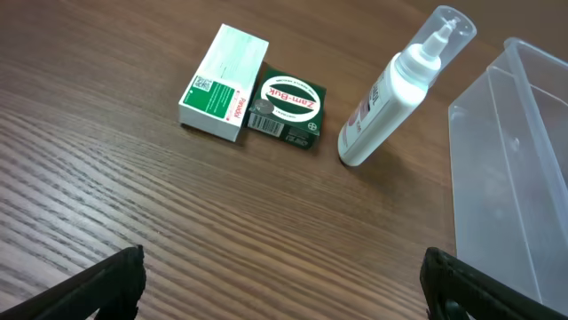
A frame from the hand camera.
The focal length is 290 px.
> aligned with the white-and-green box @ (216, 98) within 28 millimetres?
No.
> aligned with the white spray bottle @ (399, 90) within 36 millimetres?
No.
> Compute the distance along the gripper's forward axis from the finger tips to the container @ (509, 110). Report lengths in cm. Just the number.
18.2
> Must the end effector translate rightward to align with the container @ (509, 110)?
Yes.
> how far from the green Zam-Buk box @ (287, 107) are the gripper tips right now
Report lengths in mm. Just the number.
181
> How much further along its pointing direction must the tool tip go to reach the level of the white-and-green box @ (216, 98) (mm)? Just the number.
163
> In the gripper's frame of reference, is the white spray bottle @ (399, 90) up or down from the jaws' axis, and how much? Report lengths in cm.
up by 2.8
